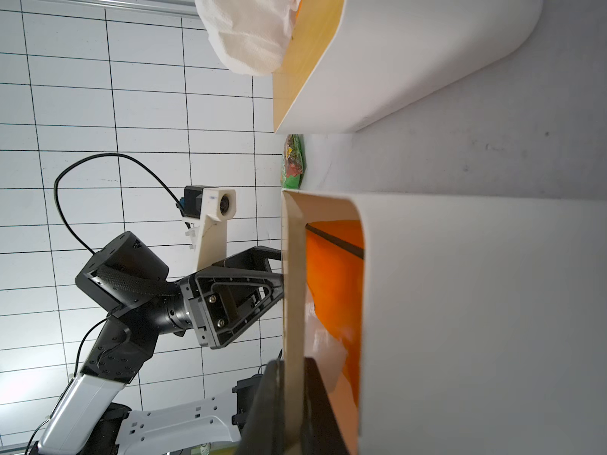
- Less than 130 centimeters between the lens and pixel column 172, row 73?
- yes
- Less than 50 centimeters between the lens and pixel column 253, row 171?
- no
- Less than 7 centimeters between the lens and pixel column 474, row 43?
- no
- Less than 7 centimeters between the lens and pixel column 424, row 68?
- no
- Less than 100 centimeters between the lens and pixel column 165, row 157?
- yes
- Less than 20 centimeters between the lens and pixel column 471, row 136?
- yes
